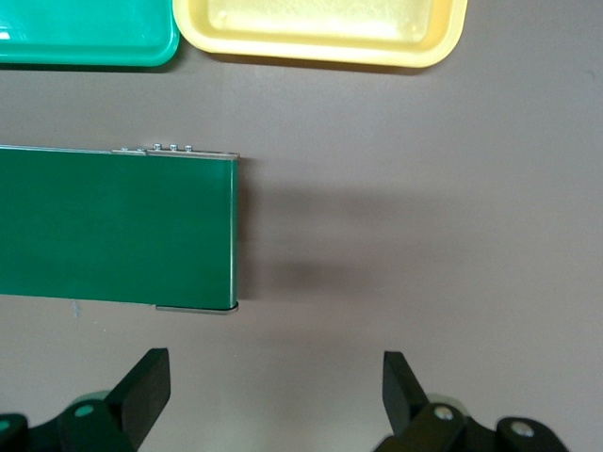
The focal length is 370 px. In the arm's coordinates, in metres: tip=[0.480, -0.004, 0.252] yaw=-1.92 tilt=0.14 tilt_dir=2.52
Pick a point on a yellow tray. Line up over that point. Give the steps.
Yellow tray: pixel (411, 33)
Going straight down, the gripper lands at: (300, 224)
Gap right in the picture ≈ 0.112 m
Gap up in the picture ≈ 0.194 m
Picture right, in the arm's axes = (cos(yaw), sin(yaw)) = (cos(-1.92), sin(-1.92)) = (-0.342, -0.940)
Picture up, in the arm's axes = (-sin(yaw), cos(yaw)) = (0.940, -0.342)
Move = gap right * picture right + gap up * picture up = 0.112 * (-0.342, -0.940) + 0.194 * (0.940, -0.342) = (0.144, -0.172) m
Goal = tip + move = (0.480, -0.004) + (0.144, -0.172) = (0.624, -0.176) m
Distance to move = sqrt(0.144^2 + (-0.172)^2) = 0.224 m
Already lined up (within 0.02 m)? 0.224 >= 0.02, so no
